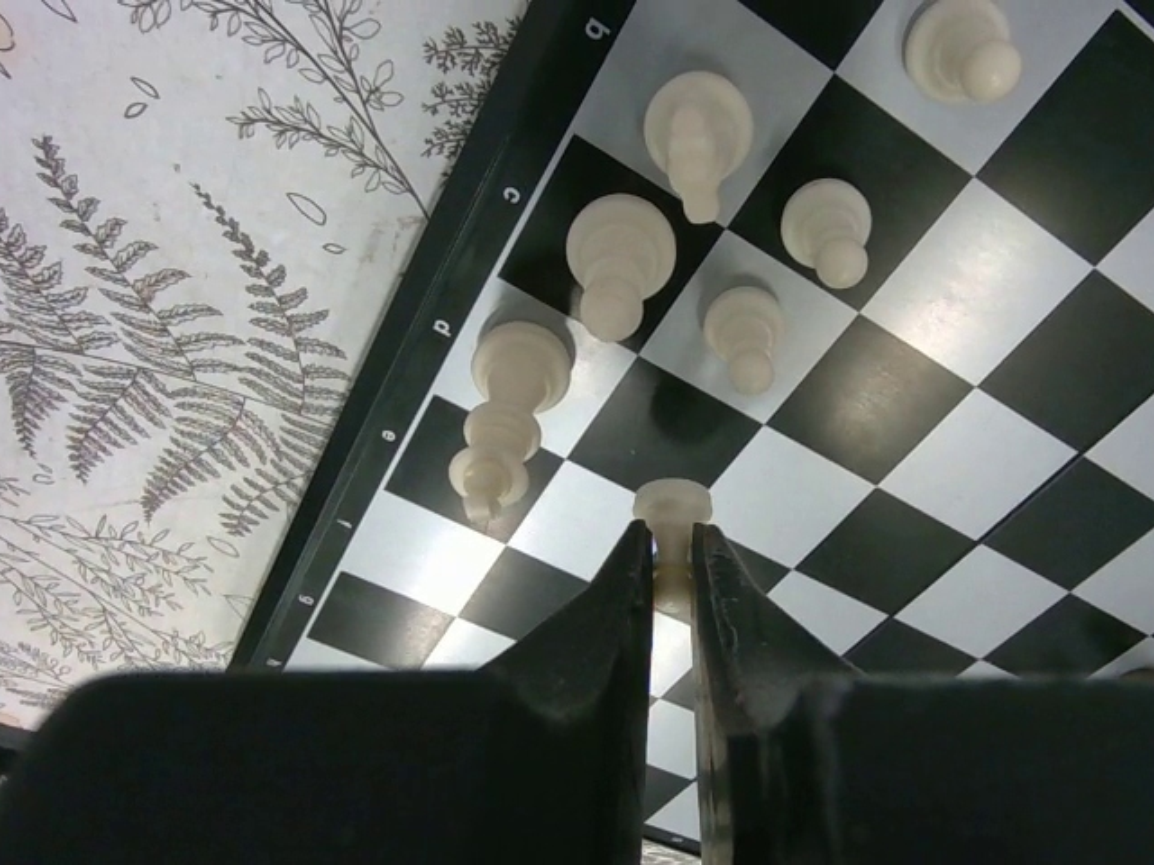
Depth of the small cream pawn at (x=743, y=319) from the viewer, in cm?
14.5
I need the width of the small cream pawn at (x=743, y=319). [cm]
1.4
